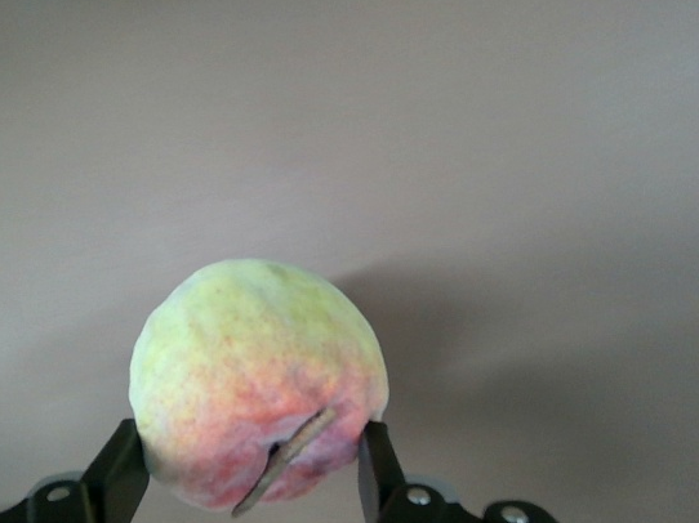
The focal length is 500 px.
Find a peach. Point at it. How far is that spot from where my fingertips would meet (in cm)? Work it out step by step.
Where the fingertips would meet: at (256, 442), depth: about 16.4 cm
Peach: at (258, 384), depth: about 13.3 cm
Ahead = object depth - fingertip depth = 13.3 - 16.4 = -3.1 cm
Right of the fingertips: about 0.3 cm
Down from the fingertips: about -2.7 cm
Total distance = sqrt(ahead^2 + right^2 + down^2) = sqrt((-3.1)^2 + 0.3^2 + (-2.7)^2) = 4.1 cm
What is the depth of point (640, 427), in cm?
24.3
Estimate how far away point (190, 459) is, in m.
0.135
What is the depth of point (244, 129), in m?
0.283
